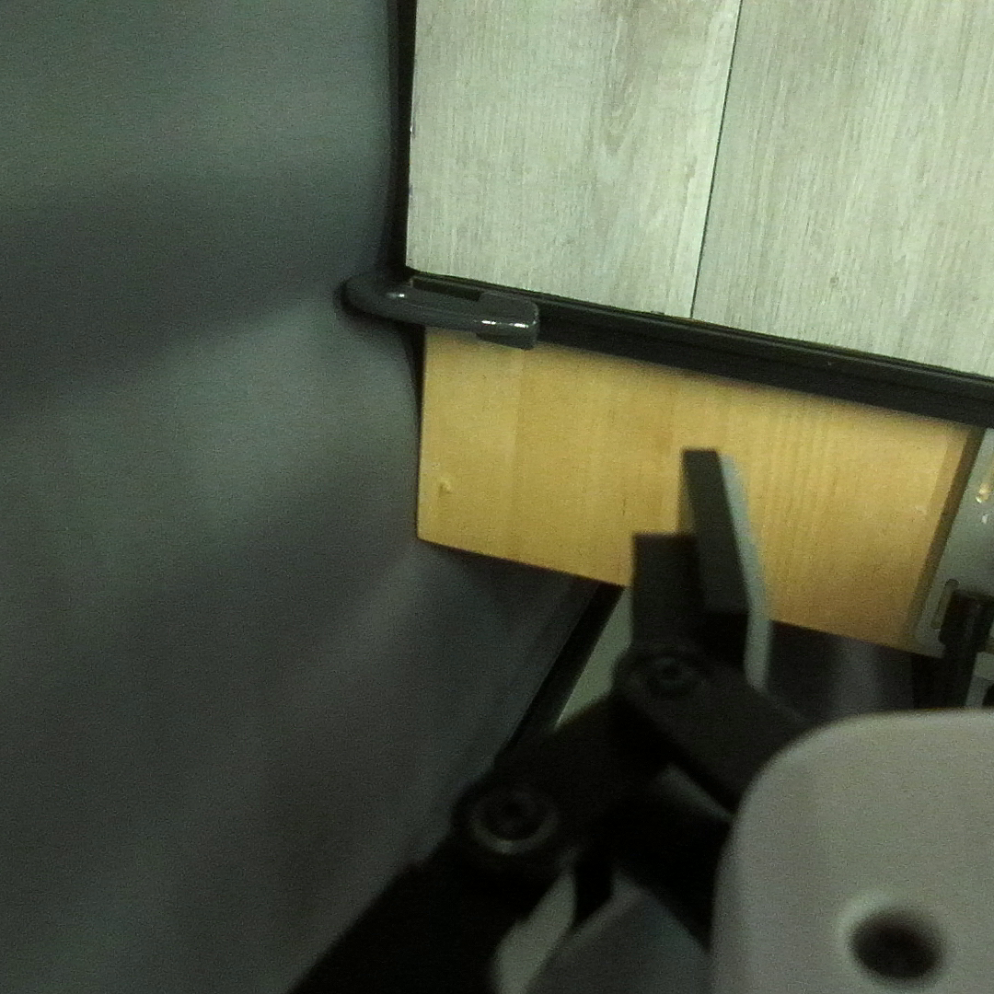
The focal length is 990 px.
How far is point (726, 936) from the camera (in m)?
0.072
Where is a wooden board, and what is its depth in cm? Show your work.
Location: (560, 426)
Edge pixels: (424, 429), (940, 539)
Size in the image = √((940 - 424)² + (539 - 429)²) = 528 px
Physical size ≈ 28.9 cm
Distance from the camera = focal length × physical size / size in the image = 990 × 28.9 / 528 = 54.2 cm
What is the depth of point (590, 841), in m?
0.098
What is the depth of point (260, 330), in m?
0.441
